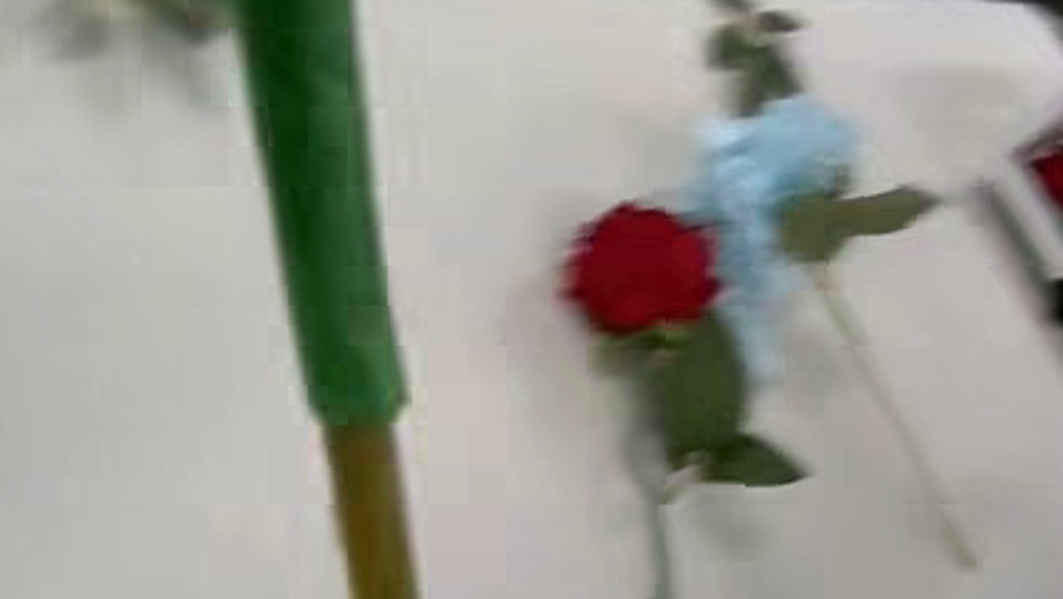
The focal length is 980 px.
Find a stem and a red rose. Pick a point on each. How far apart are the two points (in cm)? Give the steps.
Stem: at (962, 553), depth ~ 60.5 cm
Red rose: at (627, 272), depth ~ 47.1 cm
Offset across the image ~ 28.6 cm
Depth offset = 60.5 - 47.1 = 13.4 cm
Straight-line distance = sqrt(offset across the image**2 + depth offset**2) = sqrt(28.6**2 + 13.4**2) = 31.6 cm
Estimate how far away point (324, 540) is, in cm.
39.1
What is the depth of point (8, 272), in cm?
37.1
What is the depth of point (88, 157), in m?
0.410
